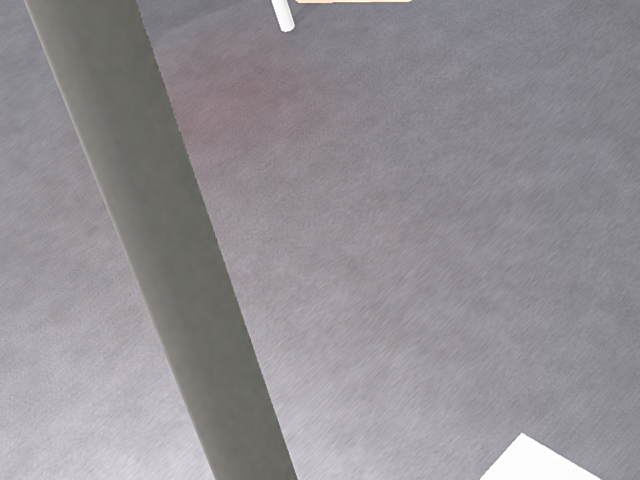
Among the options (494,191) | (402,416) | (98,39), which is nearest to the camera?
(98,39)

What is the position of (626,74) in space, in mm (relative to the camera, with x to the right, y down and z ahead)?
(539, -291, 2267)

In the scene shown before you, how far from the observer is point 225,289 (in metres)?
0.65

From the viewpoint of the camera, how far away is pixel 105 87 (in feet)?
1.82

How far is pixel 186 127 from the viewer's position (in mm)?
2472

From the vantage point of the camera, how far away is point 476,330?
1.95 meters

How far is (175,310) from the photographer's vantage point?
63.7cm

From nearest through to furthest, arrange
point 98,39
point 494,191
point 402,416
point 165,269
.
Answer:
point 98,39
point 165,269
point 402,416
point 494,191

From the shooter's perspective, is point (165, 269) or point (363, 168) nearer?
point (165, 269)

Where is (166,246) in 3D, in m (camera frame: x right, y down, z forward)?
(-0.073, 0.003, 0.611)

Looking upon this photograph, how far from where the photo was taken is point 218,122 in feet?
8.06

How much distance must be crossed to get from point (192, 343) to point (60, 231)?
1.75m

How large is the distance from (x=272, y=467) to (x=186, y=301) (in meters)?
0.14

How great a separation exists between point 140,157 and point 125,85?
0.04m

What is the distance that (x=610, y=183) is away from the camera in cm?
209.3

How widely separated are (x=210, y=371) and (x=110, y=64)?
0.18 m

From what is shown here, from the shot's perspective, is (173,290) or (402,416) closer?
(173,290)

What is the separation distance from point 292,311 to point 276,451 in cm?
135.1

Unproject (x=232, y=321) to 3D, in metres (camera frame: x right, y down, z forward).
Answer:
(-0.045, 0.042, 0.657)

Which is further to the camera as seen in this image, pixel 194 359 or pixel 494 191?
pixel 494 191

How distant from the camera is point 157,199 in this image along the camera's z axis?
1.953ft

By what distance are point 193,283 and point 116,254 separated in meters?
1.67

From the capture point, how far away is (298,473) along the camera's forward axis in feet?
6.05
